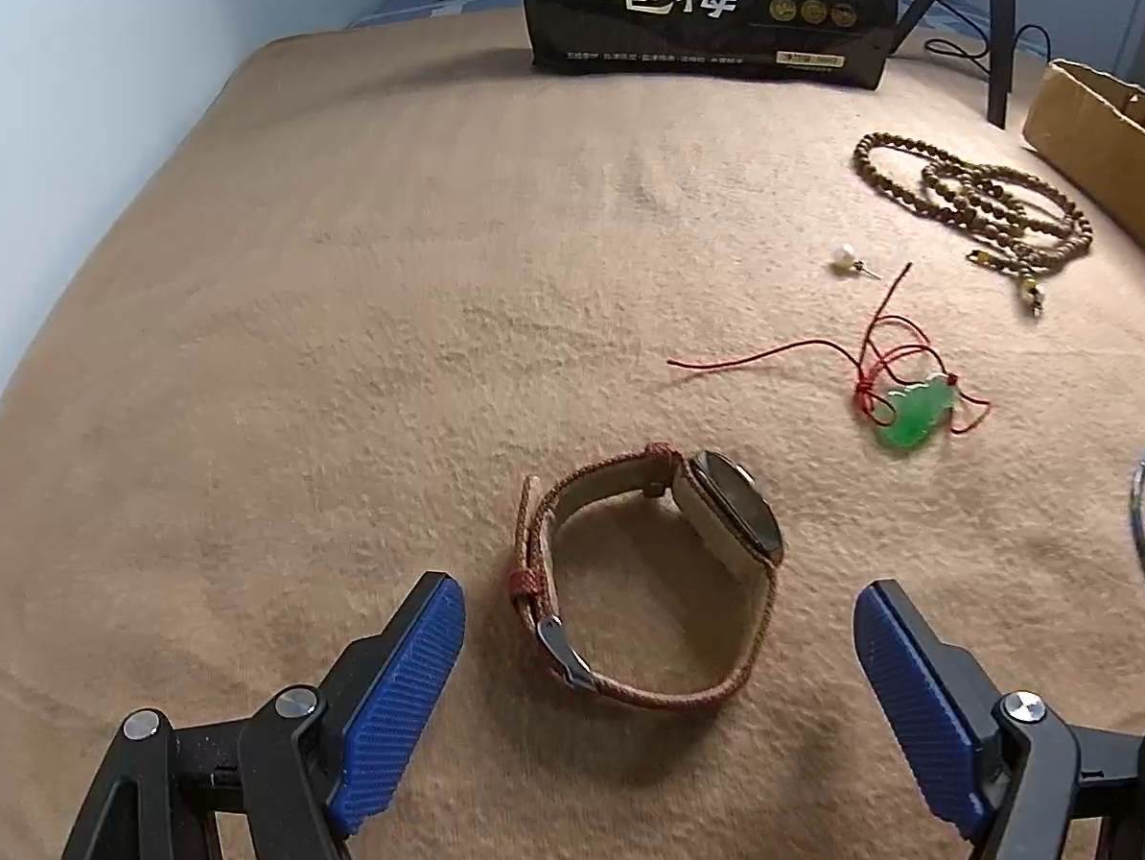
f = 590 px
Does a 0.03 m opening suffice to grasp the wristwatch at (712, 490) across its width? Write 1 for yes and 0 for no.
0
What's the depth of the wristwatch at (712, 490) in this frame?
About 5.1 in.
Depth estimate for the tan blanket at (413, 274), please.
Its depth is about 7.8 in.
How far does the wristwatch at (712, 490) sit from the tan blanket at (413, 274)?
Looks like 5.5 in.
